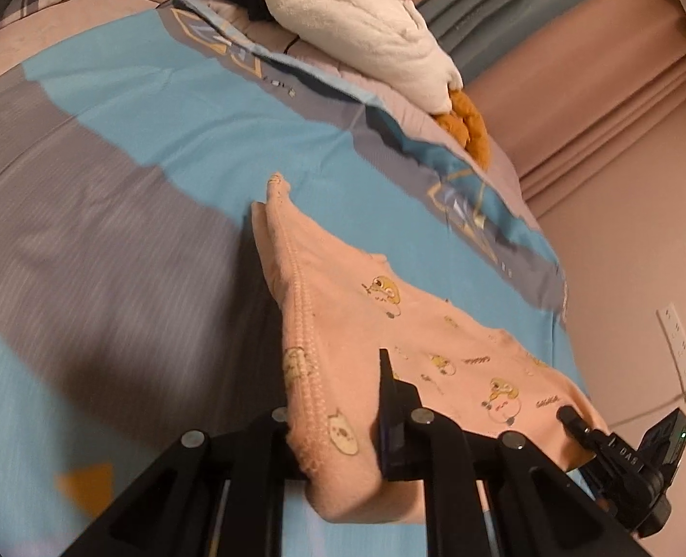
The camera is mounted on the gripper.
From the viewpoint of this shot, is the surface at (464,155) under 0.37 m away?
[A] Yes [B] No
B
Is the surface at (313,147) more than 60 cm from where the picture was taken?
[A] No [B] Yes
A
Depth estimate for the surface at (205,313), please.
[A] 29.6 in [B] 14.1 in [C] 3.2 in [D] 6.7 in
D
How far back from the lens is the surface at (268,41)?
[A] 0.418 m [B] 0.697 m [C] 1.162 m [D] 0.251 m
A
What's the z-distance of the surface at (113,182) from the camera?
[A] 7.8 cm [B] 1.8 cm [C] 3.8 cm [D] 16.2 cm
D
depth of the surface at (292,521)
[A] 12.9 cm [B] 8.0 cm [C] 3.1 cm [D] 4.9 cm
A
